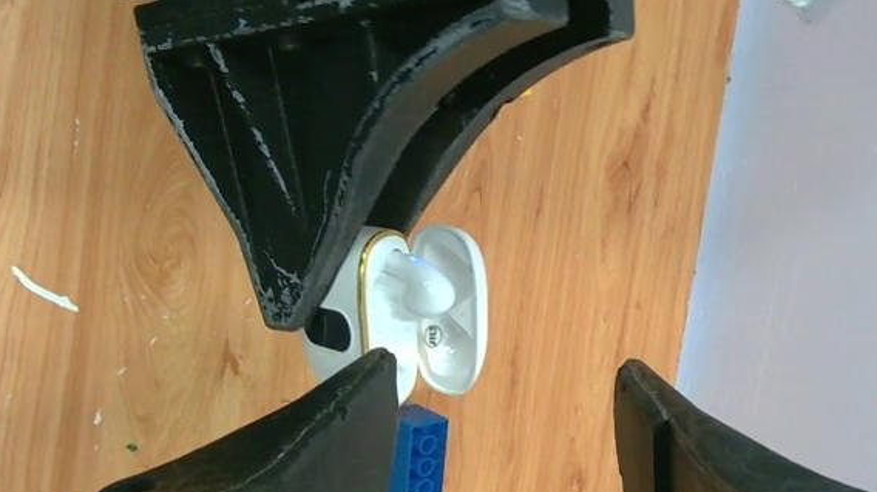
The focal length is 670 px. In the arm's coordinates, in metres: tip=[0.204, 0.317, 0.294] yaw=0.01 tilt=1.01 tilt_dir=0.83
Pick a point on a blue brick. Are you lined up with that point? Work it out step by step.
Blue brick: at (416, 485)
Going straight down, the gripper lands at: (385, 330)
Error right in the picture ≈ 0.144 m
Error up in the picture ≈ -0.175 m
Picture right, in the arm's axes = (cos(yaw), sin(yaw)) = (cos(0.01), sin(0.01)) = (1.000, 0.010)
Picture up, in the arm's axes = (-sin(yaw), cos(yaw)) = (-0.010, 1.000)
Move = error right * picture right + error up * picture up = 0.144 * (1.000, 0.010) + (-0.175) * (-0.010, 1.000) = (0.146, -0.174) m
Target = tip + move = (0.204, 0.317) + (0.146, -0.174) = (0.350, 0.143) m
Length of the move = sqrt(0.146^2 + (-0.174)^2) = 0.227 m
Lined up (within 0.02 m)? 0.227 >= 0.02, so no
